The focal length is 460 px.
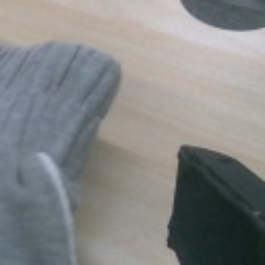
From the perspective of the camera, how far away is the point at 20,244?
0.380 feet

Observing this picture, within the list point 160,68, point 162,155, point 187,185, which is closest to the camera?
point 187,185

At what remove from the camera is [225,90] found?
0.672ft

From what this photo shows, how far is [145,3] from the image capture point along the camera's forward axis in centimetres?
23.1

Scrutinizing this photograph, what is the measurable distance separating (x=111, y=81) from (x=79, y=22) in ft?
0.26

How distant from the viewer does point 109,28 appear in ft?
0.73

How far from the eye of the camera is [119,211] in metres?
0.17

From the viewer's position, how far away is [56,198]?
115 millimetres

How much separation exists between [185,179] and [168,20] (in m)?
0.14

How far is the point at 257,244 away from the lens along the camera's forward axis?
0.07m

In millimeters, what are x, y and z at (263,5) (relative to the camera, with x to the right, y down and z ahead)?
(64, -64, 256)

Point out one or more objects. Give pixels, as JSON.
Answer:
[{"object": "white label", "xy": [62, 198]}]

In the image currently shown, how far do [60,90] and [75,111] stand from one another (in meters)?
0.01

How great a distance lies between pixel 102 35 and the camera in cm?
22.0

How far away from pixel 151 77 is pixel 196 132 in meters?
0.03

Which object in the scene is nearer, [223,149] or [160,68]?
[223,149]

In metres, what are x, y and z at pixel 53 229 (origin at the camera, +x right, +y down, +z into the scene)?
(-0.020, 0.024, 0.114)
